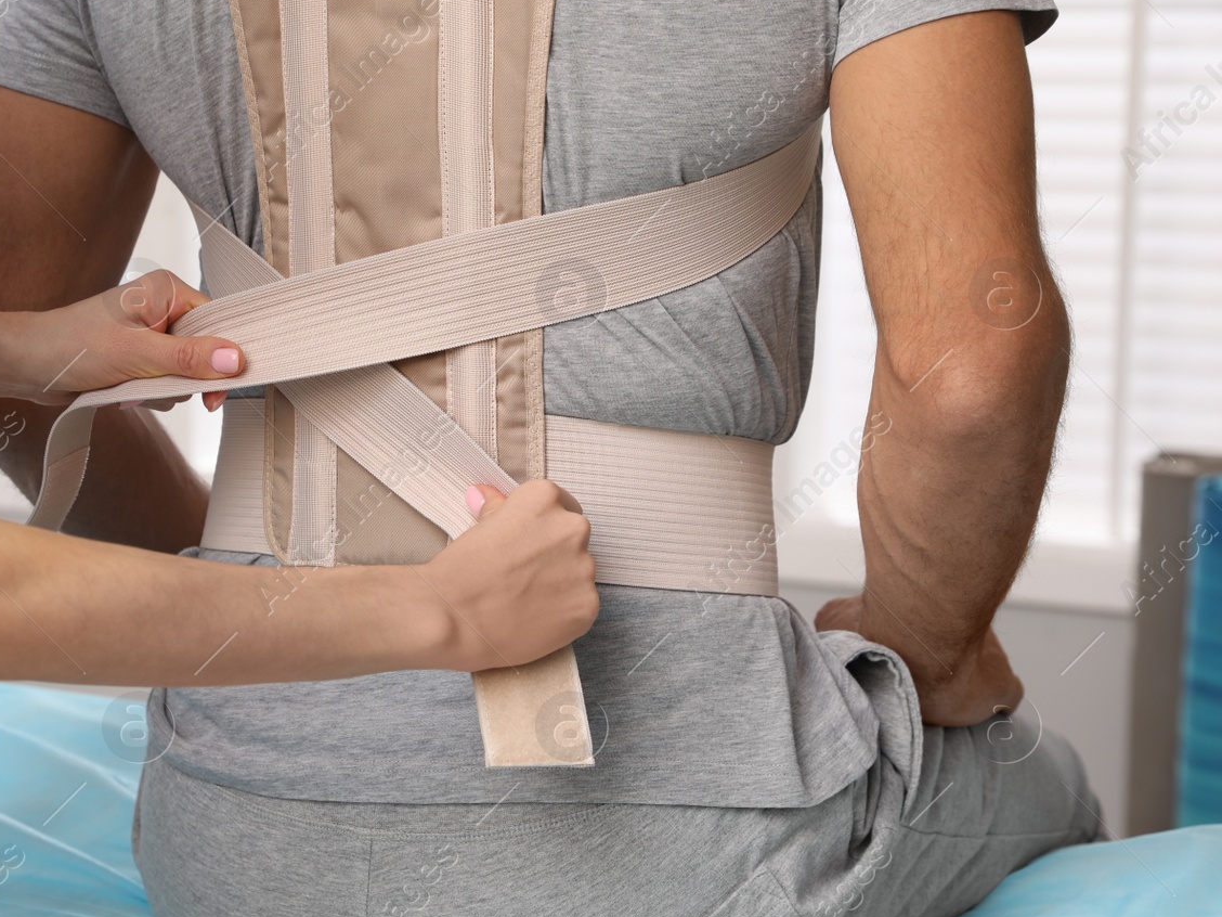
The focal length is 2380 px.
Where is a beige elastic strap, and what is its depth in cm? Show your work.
Location: (491, 279)
Endpoints: (69, 409), (803, 195)
Size in the image = sqrt((803 - 69)**2 + (409 - 195)**2) = 765 px
Real size ~ 40.0 cm
Distance = focal length * real size / size in the image = 2380 * 40.0 / 765 = 124.4 cm
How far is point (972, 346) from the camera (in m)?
1.24
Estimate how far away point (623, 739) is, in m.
1.25
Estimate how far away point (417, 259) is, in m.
1.25
